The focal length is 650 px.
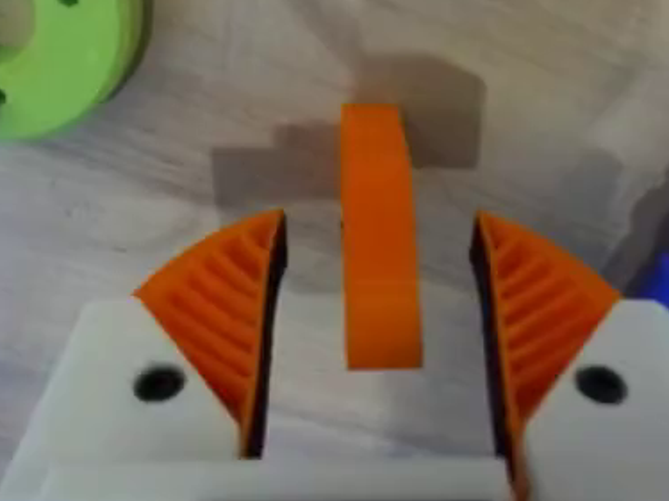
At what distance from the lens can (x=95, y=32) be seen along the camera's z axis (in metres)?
0.19

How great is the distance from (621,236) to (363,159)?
13.2cm

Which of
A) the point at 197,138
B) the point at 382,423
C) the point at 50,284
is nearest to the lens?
the point at 197,138

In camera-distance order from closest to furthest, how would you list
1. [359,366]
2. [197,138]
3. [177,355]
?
[177,355], [359,366], [197,138]

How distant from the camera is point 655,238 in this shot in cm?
25.5

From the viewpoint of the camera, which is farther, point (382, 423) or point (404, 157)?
point (382, 423)

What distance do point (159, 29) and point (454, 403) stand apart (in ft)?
0.66

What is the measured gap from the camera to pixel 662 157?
0.24 metres

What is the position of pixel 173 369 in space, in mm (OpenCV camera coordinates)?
(-29, 21, 120)

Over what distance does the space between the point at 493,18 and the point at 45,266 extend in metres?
0.19

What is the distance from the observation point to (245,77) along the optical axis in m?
0.22

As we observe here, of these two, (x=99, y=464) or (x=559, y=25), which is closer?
(x=99, y=464)

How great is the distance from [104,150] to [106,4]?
60 mm

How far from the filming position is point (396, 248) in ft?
0.53

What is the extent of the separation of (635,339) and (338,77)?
13.6 centimetres

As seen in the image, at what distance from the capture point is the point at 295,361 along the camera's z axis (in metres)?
0.28

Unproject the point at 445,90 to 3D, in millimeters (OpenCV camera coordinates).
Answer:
(38, -56, 223)

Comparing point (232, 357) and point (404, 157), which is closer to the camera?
point (232, 357)

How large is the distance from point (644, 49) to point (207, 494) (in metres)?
0.20

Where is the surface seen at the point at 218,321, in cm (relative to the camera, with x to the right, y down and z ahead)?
(-2.3, 1.4, 13.3)

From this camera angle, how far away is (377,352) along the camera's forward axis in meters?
0.16

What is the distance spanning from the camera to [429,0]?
0.677ft

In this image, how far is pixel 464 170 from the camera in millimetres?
239
